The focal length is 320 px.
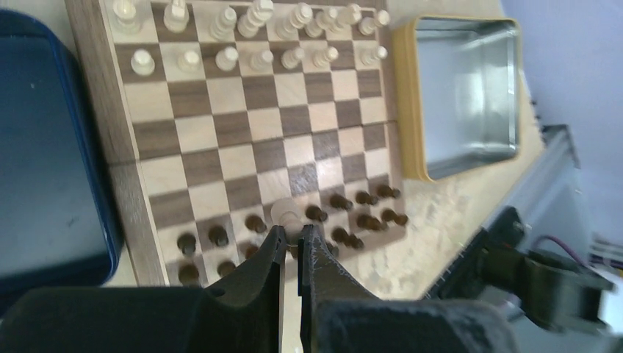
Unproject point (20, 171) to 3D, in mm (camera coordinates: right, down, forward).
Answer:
(-221, -6, 234)

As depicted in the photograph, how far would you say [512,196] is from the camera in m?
0.52

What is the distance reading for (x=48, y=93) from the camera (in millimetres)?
236

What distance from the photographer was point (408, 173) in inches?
14.82

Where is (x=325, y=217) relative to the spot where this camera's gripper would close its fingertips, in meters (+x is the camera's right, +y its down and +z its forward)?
(0.018, 0.013, 0.171)

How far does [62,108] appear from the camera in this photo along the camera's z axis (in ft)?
0.79

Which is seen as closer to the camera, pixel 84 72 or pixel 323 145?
pixel 84 72

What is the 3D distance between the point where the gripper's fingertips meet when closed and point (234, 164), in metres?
0.15

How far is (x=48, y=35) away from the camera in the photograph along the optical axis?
0.19 metres

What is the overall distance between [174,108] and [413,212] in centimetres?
31.6

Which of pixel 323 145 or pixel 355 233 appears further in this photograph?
pixel 355 233

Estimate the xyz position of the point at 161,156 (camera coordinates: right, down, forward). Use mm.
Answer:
(-126, -19, 255)

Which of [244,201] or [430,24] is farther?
[430,24]

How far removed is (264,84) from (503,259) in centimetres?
40.8

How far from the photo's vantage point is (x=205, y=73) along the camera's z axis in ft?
0.87

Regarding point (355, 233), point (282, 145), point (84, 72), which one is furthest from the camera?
point (355, 233)

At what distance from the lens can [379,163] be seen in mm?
358

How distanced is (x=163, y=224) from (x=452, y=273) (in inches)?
15.81

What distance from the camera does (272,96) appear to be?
0.960 feet

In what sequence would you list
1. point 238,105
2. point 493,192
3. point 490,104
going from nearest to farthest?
1. point 238,105
2. point 490,104
3. point 493,192

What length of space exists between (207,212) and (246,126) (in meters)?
0.08

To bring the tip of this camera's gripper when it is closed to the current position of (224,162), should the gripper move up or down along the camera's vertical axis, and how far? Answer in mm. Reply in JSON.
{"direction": "up", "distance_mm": 40}

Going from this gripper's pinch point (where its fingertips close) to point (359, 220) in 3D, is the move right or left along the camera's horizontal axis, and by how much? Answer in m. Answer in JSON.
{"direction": "right", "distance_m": 0.056}

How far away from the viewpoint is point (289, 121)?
0.30 m

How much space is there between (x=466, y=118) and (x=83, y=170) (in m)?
0.46

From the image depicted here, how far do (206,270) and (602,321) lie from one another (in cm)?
43.6

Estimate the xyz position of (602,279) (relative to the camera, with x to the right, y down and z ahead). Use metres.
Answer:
(0.327, 0.113, 0.357)
